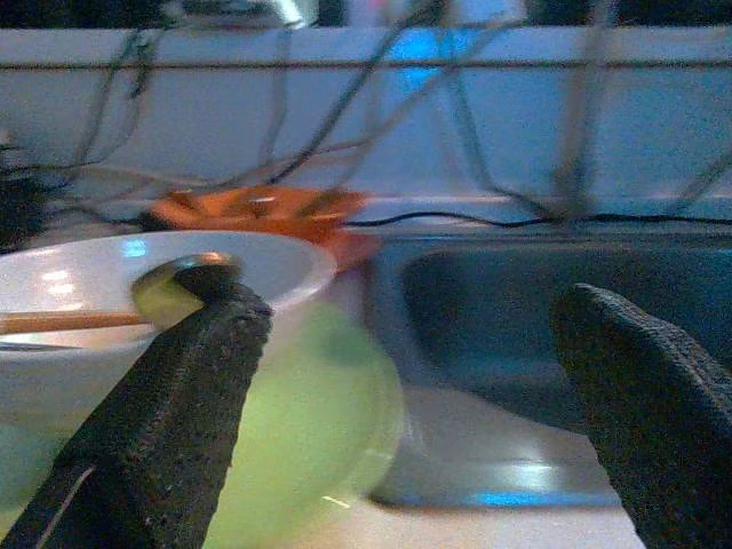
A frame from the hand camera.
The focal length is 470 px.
Prompt: Say the depth of point (478, 496).
Response: Roughly 17.6 cm.

Prompt: What distance separates point (260, 52) from the camera?
Response: It's roughly 51.9 cm from the lens.

Prompt: Tell me how far into the scene point (536, 527) sits, measured from the camera.
Response: Estimated at 16.3 cm.

Prompt: Depth to point (271, 150), please.
Response: Its depth is about 56.1 cm.

Prompt: Which is nearer to us in this shot, point (265, 185) or point (515, 496)?
Response: Point (515, 496), by the look of it.

Prompt: Point (503, 507) is how far from the camera?
Response: Somewhere near 17.1 cm.

